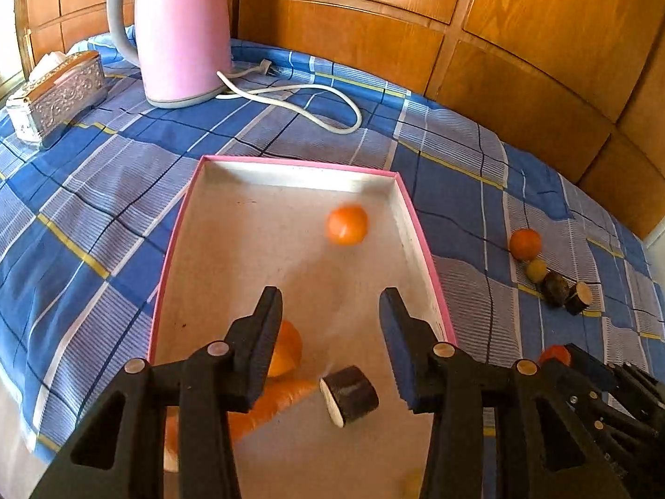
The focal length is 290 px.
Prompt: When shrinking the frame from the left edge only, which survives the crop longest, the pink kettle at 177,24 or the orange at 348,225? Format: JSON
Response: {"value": "the orange"}

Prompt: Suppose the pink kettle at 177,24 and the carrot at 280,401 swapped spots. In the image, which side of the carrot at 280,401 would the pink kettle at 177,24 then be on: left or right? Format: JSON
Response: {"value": "right"}

